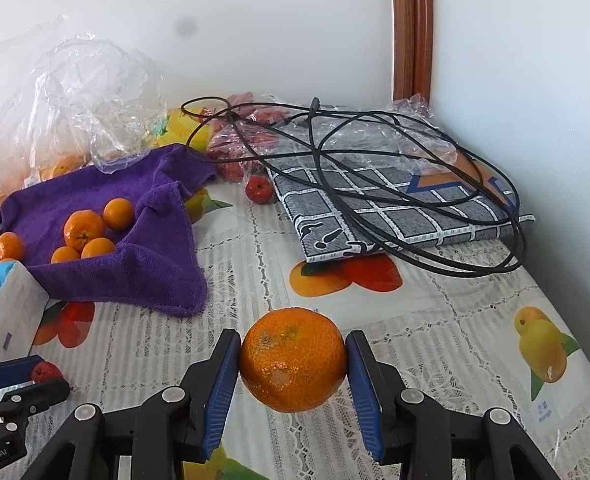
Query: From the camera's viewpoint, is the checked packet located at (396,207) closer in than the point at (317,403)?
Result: No
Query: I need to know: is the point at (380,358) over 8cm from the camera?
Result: Yes
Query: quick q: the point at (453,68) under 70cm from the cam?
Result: Yes
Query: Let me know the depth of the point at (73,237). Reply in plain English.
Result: The point at (73,237) appears at a camera distance of 22.7cm.
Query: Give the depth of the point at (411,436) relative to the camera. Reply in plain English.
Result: The point at (411,436) lies at roughly 6.0cm from the camera.
